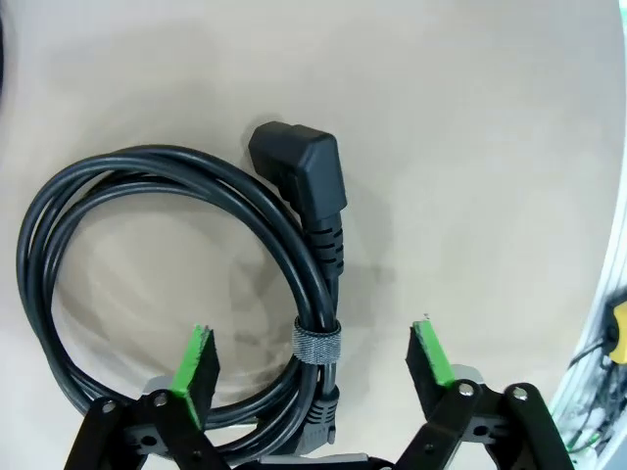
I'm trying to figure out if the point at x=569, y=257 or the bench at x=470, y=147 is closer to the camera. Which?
the bench at x=470, y=147

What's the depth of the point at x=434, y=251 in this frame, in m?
roughly 0.159 meters

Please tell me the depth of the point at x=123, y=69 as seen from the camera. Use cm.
roughly 12.3 centimeters

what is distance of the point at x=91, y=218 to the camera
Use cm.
roughly 14.1 centimeters

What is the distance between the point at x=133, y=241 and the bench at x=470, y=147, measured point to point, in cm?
roughly 15.7 centimeters

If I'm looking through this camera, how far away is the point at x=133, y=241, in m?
roughly 0.146 meters

